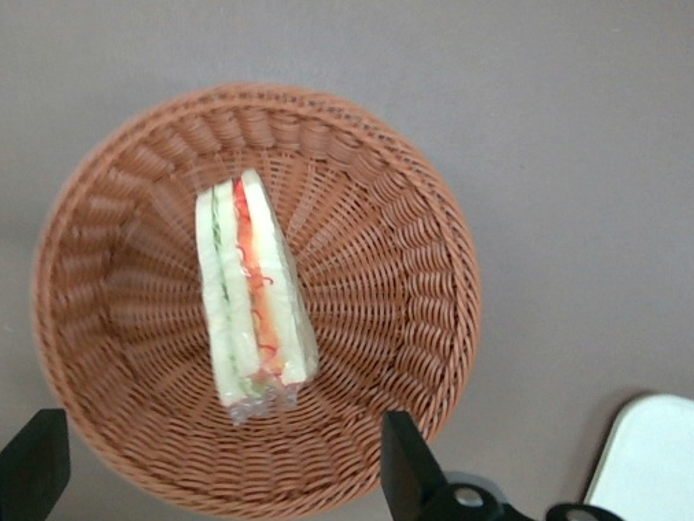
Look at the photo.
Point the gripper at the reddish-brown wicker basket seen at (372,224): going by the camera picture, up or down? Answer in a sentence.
The gripper should go up.
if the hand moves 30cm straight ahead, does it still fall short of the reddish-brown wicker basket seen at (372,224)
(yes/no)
No
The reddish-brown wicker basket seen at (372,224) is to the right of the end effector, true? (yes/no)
Yes
